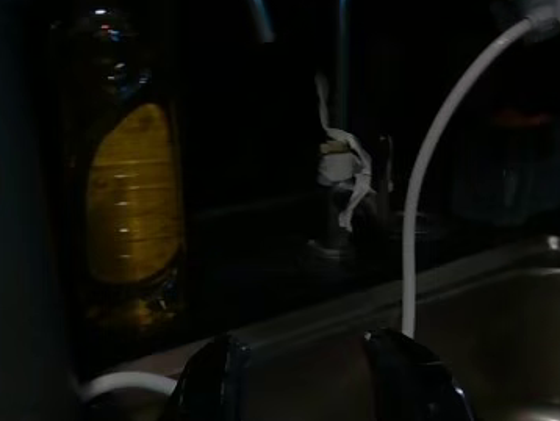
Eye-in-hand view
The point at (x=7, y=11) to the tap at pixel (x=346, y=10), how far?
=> 12.4 in.
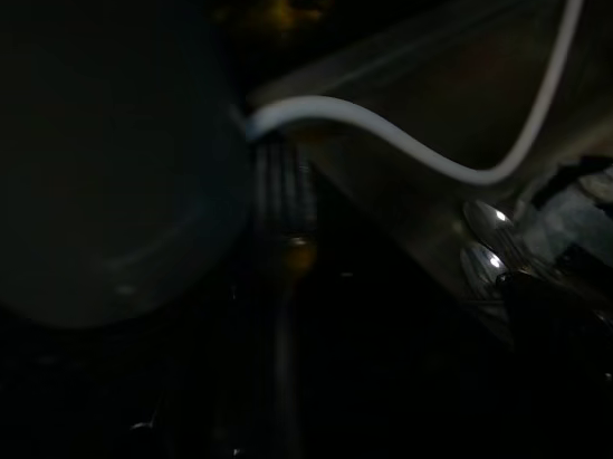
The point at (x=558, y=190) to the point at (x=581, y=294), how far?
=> 3.5 in.
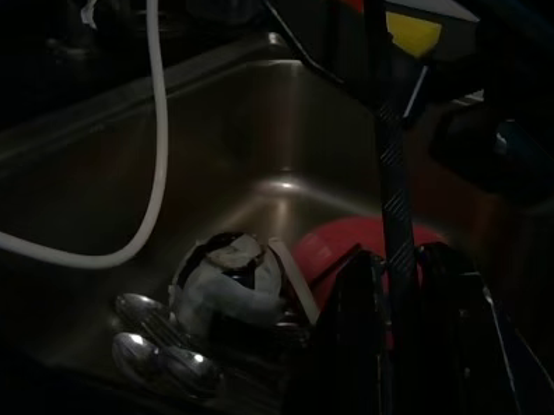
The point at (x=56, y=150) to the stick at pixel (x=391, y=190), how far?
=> 15.7 in.
